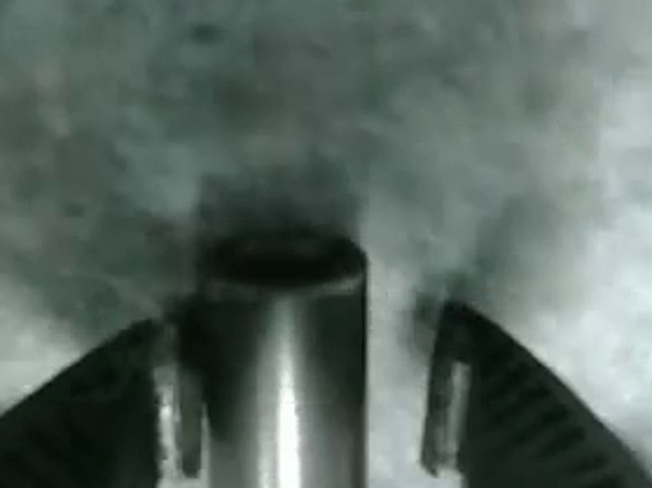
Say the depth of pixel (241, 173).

Around 115 millimetres

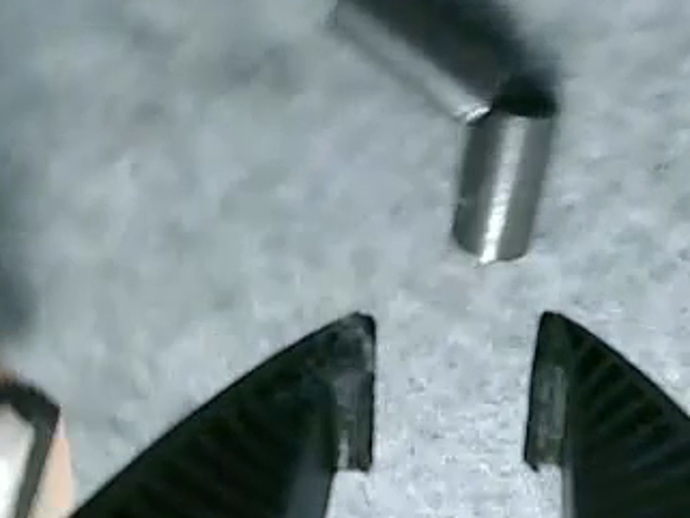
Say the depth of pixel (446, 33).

Around 184 millimetres

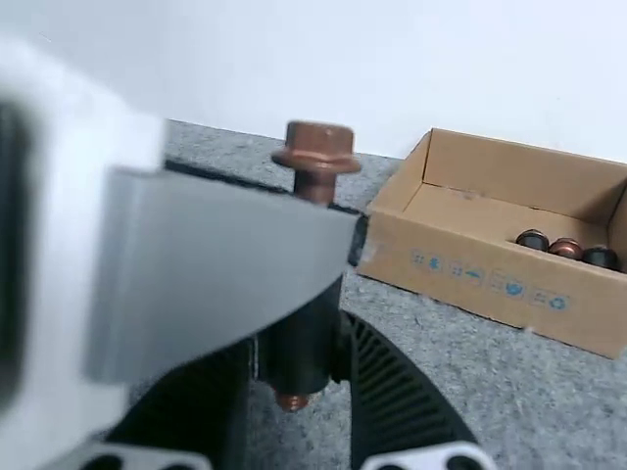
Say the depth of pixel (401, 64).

Around 403 millimetres

